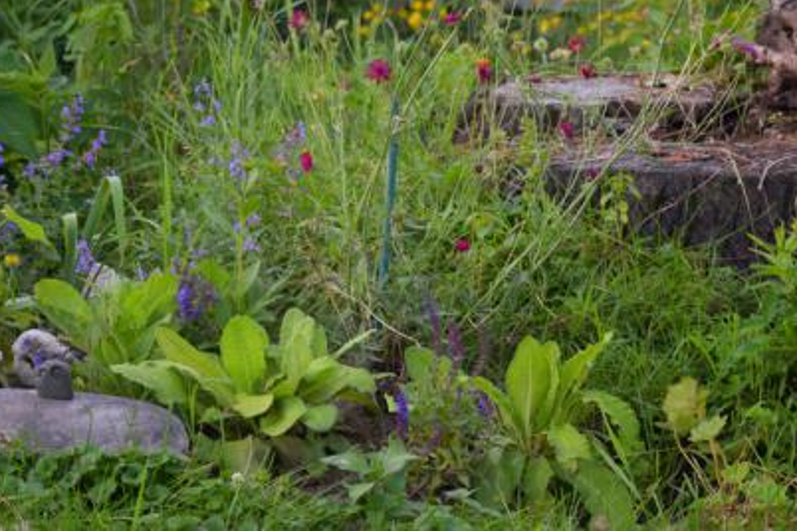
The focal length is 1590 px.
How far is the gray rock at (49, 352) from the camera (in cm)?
338.1
